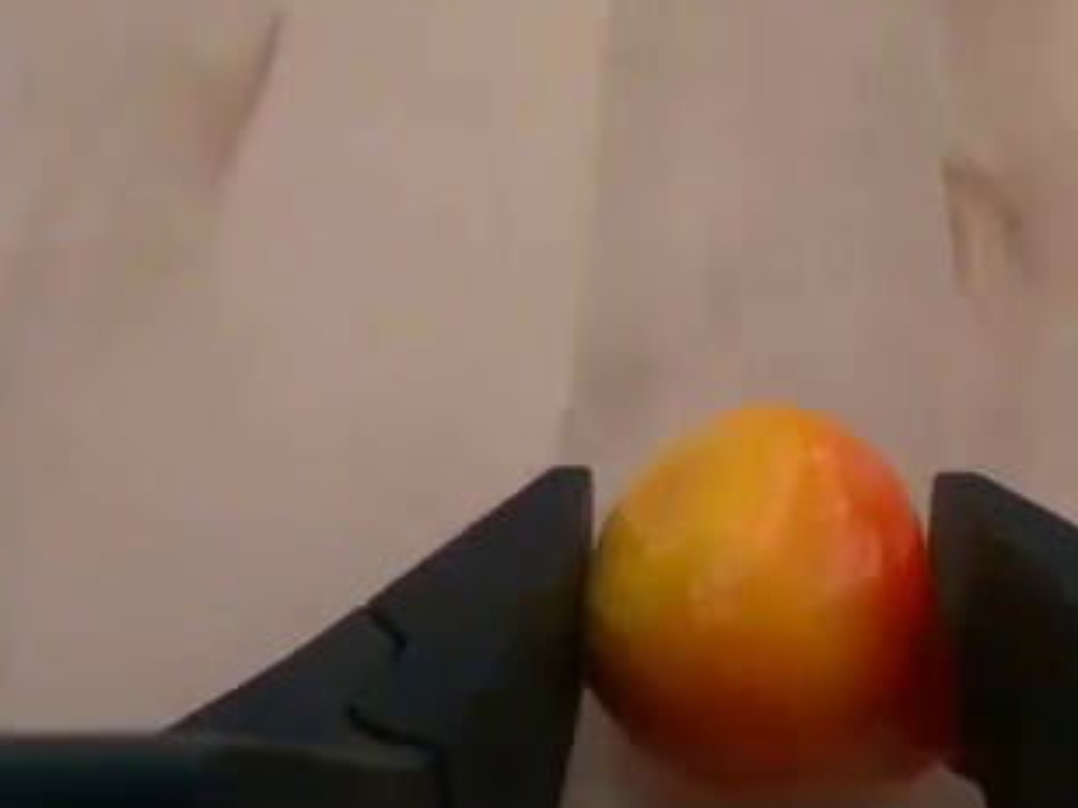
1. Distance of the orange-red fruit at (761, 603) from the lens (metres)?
0.082 m.
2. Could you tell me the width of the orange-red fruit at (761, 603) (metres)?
0.027 m.
